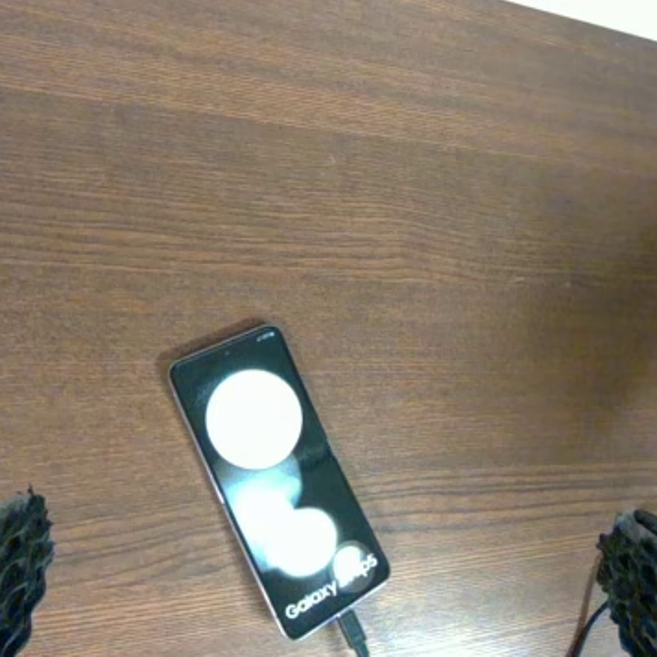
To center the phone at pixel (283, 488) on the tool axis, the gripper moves 3.1 centimetres left and 16.0 centimetres down.
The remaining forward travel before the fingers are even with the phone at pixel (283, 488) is 19.5 centimetres.
